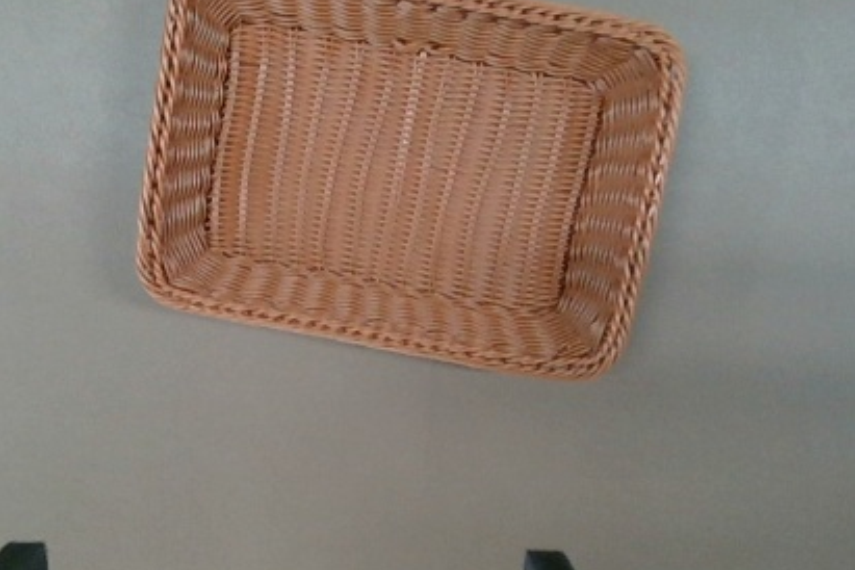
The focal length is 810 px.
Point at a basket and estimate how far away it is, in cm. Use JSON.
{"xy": [398, 161], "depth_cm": 60.1}
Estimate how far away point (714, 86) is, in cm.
58.9
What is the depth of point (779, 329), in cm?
61.6
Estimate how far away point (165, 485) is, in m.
0.646
